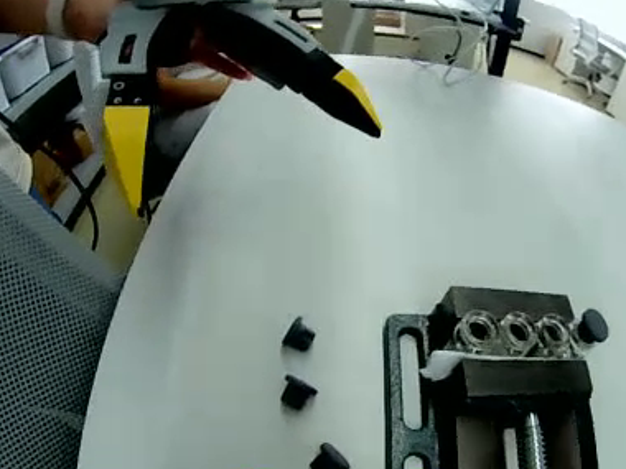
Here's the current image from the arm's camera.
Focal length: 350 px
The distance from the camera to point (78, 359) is 20.2 centimetres.
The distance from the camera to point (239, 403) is 17.1 centimetres.
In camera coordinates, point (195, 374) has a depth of 18.3 centimetres.
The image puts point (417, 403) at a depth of 16.7 centimetres.
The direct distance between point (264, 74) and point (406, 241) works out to 15.6 centimetres.
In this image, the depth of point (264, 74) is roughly 22.4 centimetres.
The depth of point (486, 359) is 14.0 centimetres.
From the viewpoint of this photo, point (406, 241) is 25.0 centimetres away.
